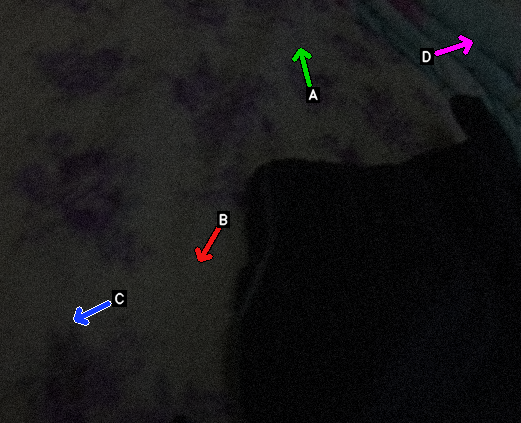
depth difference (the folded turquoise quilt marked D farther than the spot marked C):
284 mm
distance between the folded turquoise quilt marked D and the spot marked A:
208 mm
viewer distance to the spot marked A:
316 mm
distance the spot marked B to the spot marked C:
53 mm
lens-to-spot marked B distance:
161 mm
